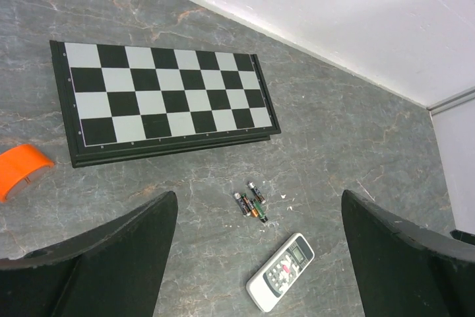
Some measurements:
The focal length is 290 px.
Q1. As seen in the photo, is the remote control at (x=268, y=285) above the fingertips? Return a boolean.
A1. False.

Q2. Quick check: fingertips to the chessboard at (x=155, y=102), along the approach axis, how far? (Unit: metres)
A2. 0.237 m in the pointing direction.

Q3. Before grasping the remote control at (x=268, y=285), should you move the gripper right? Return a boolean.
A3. True

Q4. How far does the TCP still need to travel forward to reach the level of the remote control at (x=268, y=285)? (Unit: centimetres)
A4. The remote control at (x=268, y=285) is 4.6 cm ahead.

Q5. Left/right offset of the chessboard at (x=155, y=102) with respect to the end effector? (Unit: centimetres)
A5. Approximately 14.6 cm to the left.

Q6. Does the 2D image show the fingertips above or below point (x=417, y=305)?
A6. In the 2D image, the fingertips are above point (x=417, y=305).

